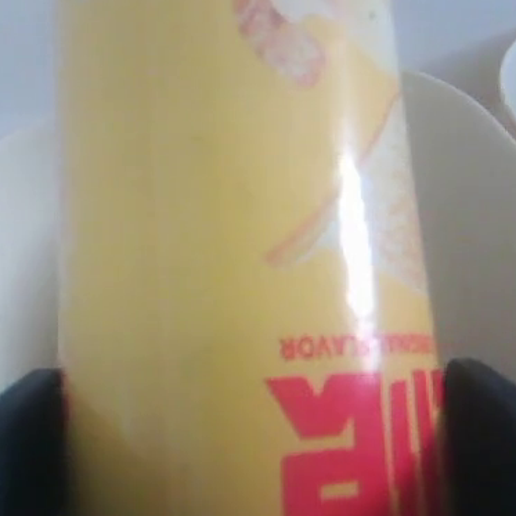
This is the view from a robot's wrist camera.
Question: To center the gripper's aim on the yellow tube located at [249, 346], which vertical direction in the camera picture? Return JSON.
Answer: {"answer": "up"}

